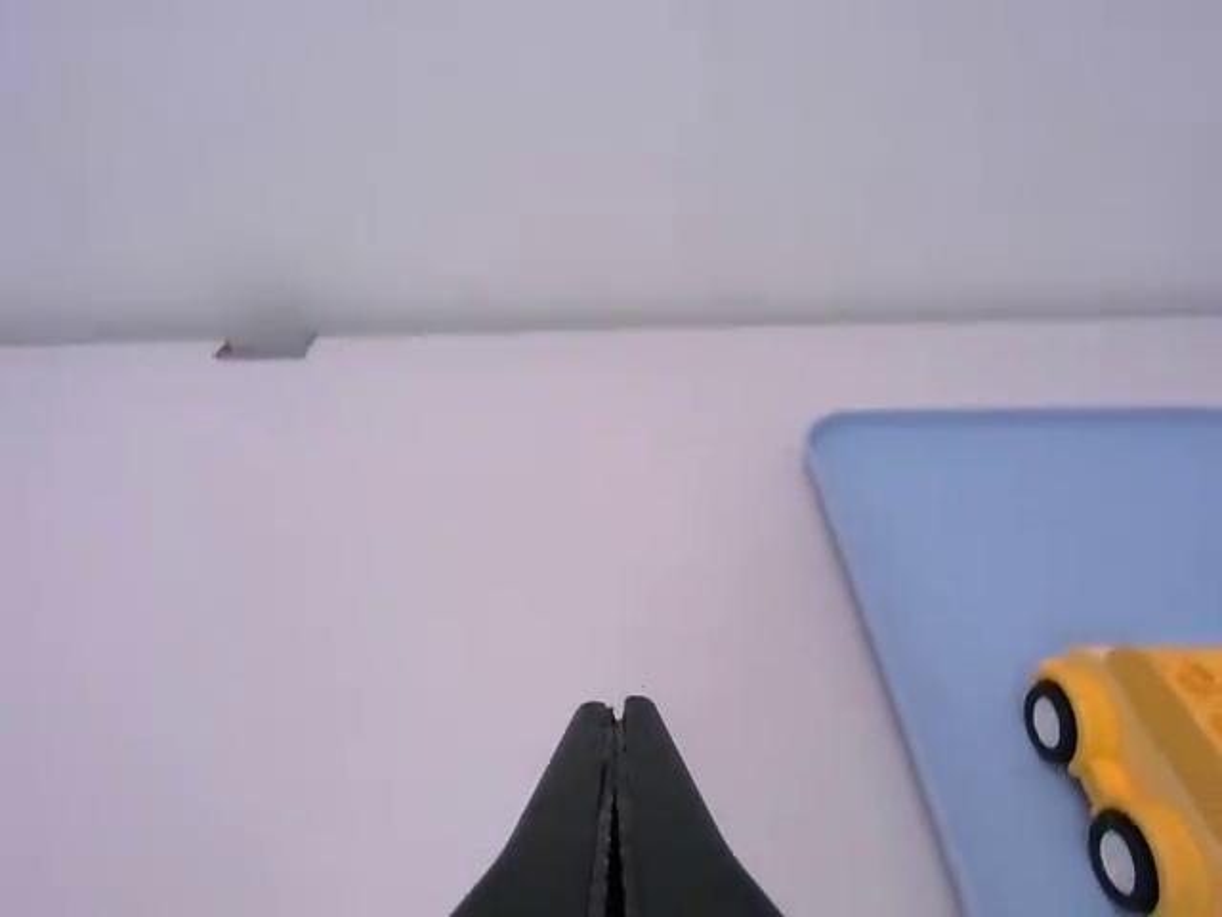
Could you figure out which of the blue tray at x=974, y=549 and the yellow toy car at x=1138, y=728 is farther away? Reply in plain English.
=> The blue tray is the farther one.
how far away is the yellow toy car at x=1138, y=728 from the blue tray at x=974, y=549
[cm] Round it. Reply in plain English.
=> ~13cm
